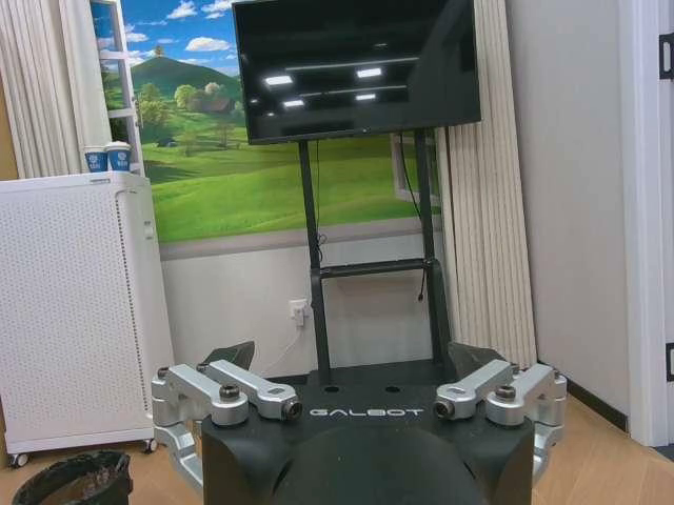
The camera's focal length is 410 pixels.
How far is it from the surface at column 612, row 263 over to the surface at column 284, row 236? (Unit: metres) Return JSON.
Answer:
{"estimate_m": 1.31}
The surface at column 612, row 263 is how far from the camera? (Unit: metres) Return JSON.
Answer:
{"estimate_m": 1.37}
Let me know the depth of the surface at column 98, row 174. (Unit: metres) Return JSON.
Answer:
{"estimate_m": 1.44}
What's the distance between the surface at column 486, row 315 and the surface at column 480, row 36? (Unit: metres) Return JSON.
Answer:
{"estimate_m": 1.23}
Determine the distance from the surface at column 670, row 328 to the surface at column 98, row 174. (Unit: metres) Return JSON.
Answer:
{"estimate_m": 1.94}
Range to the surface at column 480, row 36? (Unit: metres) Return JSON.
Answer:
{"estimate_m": 1.76}
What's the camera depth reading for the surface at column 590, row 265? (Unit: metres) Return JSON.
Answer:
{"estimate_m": 1.48}
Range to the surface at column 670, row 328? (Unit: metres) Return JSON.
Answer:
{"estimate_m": 1.25}
